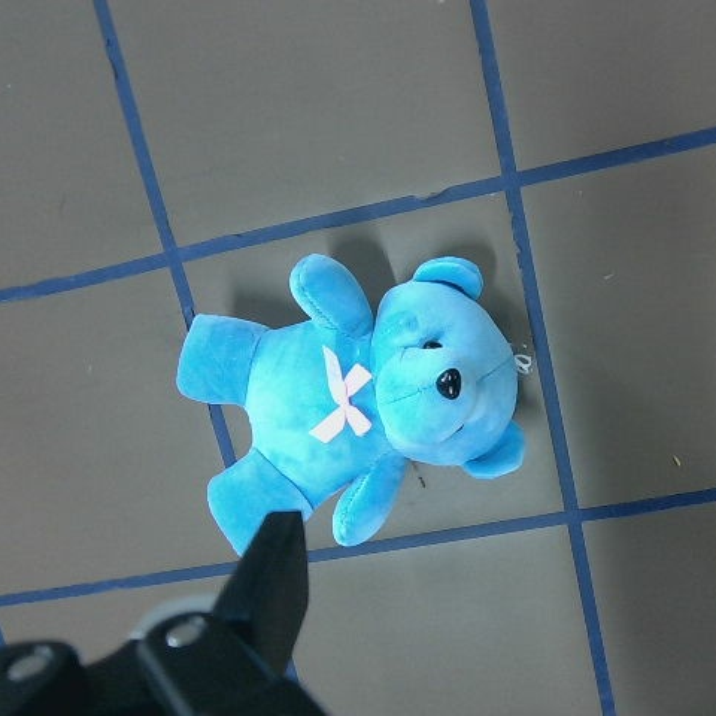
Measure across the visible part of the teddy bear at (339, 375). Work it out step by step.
Real span: about 15.2 cm
Edge pixels: (291, 273), (396, 494)
Span in the image = sqrt((396 - 291)^2 + (494 - 273)^2) = 245 px
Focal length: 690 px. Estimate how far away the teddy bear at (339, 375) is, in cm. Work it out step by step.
Depth = focal length * real span / span in the image = 690 * 15.2 / 245 = 42.8 cm
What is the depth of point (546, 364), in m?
0.462
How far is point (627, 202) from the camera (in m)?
0.442
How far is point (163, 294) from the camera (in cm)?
48.3
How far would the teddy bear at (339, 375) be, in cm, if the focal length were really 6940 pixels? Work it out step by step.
Depth = focal length * real span / span in the image = 6940 * 15.2 / 245 = 430.6 cm
